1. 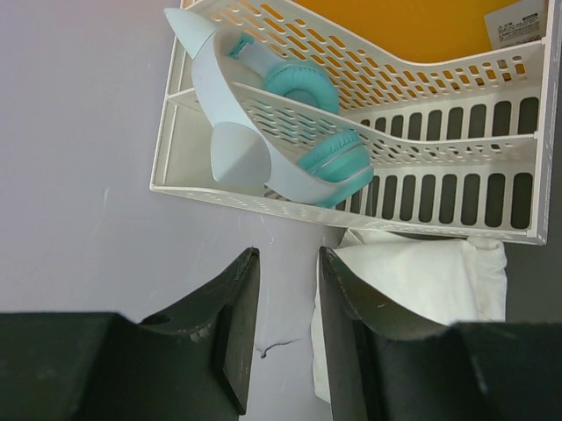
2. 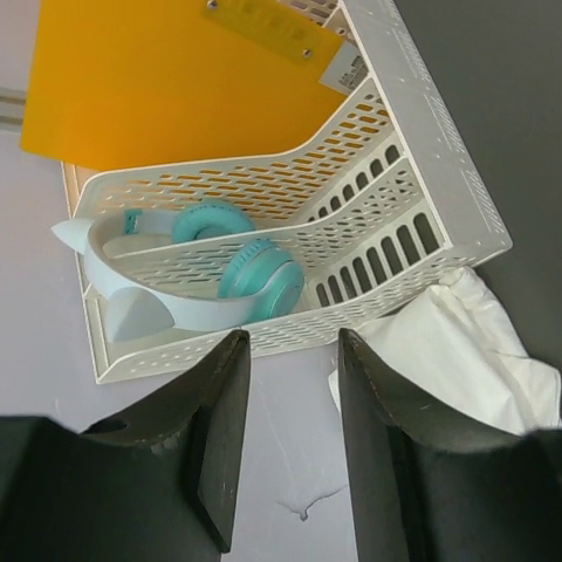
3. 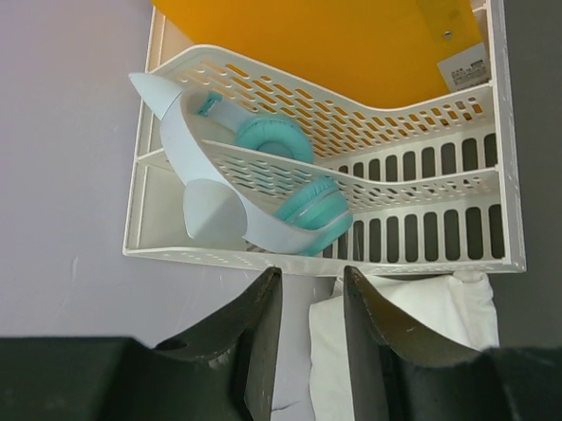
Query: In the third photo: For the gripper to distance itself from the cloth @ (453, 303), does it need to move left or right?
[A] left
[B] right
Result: A
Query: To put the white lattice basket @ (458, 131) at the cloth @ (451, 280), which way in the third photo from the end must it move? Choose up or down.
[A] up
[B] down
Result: B
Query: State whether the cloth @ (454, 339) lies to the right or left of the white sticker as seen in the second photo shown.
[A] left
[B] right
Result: B
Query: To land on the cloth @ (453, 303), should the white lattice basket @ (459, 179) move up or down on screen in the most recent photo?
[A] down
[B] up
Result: A
